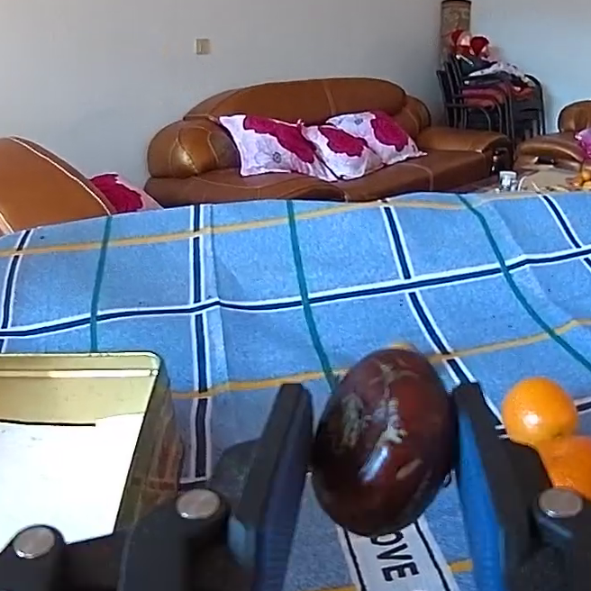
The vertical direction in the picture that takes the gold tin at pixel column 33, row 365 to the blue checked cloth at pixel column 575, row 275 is up.
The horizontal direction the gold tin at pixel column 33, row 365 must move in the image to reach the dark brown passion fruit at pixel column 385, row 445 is right.
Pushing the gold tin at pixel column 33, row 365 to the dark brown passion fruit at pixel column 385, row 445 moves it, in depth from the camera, closer
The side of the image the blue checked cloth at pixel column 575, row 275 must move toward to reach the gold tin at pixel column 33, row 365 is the left.
